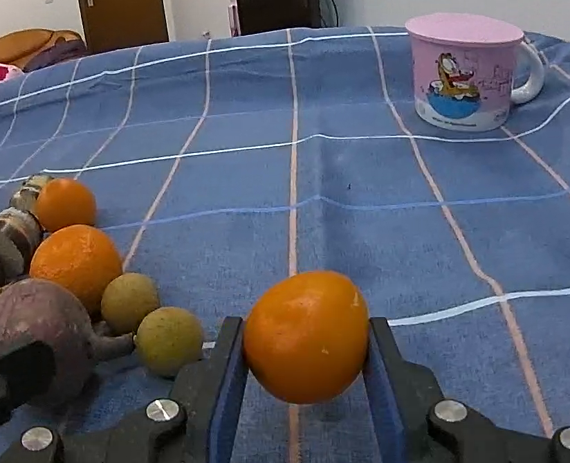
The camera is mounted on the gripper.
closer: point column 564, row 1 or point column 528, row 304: point column 528, row 304
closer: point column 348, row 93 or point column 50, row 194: point column 50, row 194
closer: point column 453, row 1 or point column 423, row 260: point column 423, row 260
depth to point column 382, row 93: 15 inches
